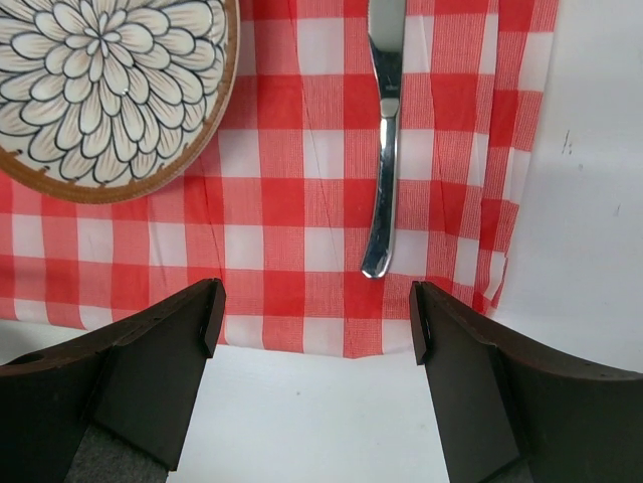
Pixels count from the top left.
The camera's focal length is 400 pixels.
aim check on the cloth near (268, 213), tolerance 0.033m no
aim check on the knife near (389, 32), tolerance 0.03m no
How far ahead of the fingertips is the cloth near (268, 213), measured along the gripper's pointing direction in m? Answer in a sentence. It's 0.105m.
Give the along-axis distance from the fingertip plane to the knife near (389, 32). Measure in m. Tell me briefly. Roughly 0.159m.
